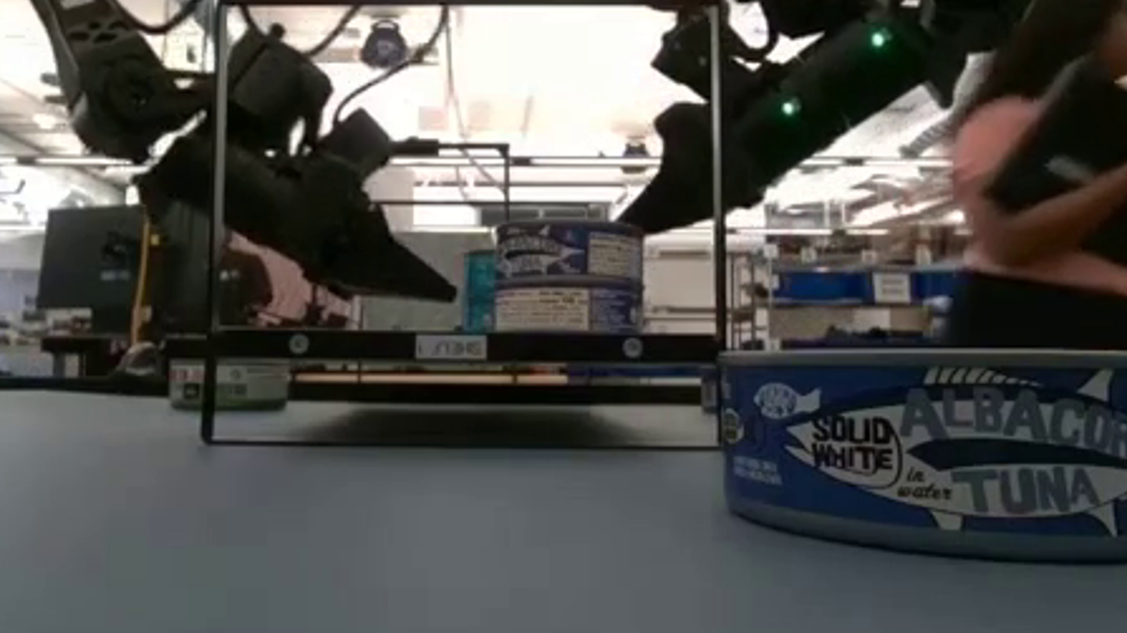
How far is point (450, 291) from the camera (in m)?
0.55
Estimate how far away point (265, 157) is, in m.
0.55
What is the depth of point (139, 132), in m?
0.51
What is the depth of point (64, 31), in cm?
49.7
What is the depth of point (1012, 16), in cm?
43.8
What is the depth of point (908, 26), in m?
0.45
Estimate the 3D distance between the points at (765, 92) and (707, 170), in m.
0.09
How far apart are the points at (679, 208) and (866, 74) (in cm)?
12.8
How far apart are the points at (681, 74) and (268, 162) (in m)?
0.27
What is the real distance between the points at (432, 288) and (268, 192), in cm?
12.3
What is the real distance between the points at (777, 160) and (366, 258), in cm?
26.2
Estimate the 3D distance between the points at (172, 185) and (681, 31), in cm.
33.6
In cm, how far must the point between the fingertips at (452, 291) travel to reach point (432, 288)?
1.5
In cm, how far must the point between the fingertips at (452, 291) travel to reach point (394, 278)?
4.1
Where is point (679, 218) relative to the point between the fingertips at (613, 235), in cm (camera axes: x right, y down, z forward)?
3.5, -0.9, -3.7
